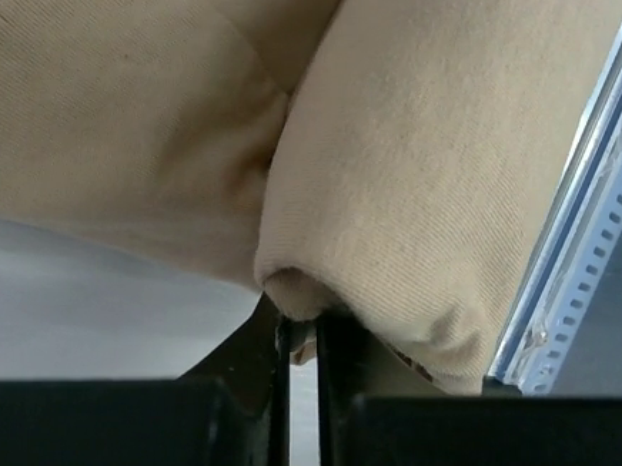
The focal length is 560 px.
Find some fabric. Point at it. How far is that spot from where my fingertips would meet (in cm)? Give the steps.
Where the fingertips would meet: pixel (302, 283), depth ≈ 14.9 cm
Fabric: pixel (458, 64), depth ≈ 12.2 cm
Ahead = object depth - fingertip depth = 12.2 - 14.9 = -2.7 cm
Right of the fingertips ≈ 3.4 cm
Down from the fingertips ≈ -5.1 cm
Straight-line distance = √(ahead² + right² + down²) = √((-2.7)² + 3.4² + (-5.1)²) = 6.7 cm
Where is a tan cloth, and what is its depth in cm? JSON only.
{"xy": [93, 79], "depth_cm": 13.3}
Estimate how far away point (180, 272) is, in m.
0.166
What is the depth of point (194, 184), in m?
0.153
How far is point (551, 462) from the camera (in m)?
0.031
